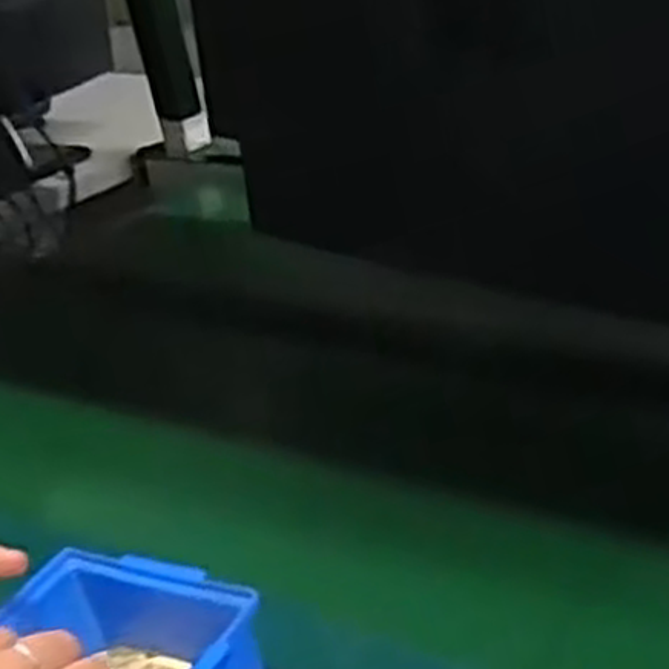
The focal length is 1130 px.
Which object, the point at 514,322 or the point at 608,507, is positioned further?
the point at 514,322

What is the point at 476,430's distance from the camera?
70.9 cm

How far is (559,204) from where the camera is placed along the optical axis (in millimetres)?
745

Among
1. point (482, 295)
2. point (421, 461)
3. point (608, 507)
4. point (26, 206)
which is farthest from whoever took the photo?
point (26, 206)

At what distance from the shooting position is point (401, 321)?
84.2cm

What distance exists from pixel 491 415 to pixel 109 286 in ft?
1.62

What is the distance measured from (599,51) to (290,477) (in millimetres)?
330

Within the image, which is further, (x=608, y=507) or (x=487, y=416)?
(x=487, y=416)

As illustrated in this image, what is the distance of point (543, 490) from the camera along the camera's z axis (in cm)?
64.9

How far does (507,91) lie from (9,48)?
3.018 feet

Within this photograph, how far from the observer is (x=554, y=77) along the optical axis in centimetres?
72.3

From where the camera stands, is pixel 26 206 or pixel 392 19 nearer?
pixel 392 19

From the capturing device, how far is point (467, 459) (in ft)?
2.29

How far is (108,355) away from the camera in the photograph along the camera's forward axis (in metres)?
1.09

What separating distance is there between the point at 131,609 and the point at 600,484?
0.899 feet

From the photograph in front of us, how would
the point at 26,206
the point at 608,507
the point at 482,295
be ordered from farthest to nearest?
1. the point at 26,206
2. the point at 482,295
3. the point at 608,507

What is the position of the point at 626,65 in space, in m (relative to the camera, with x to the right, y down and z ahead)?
(0.180, -0.165, 0.694)

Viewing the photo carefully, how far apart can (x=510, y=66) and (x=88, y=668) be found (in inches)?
18.57

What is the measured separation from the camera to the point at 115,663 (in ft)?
1.92

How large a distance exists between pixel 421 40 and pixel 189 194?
76.9cm

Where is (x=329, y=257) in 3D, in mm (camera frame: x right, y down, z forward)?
(-3, -63, 951)

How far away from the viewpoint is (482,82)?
743 millimetres

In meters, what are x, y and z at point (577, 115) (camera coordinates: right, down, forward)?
(0.156, -0.139, 0.721)
